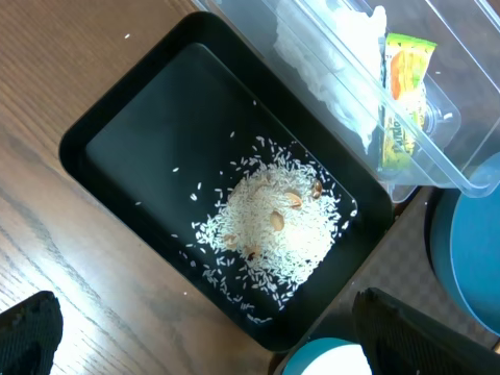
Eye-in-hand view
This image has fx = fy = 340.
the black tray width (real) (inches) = 7.6
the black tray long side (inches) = 11.1
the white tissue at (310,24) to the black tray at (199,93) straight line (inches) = 4.6
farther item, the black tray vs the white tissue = black tray
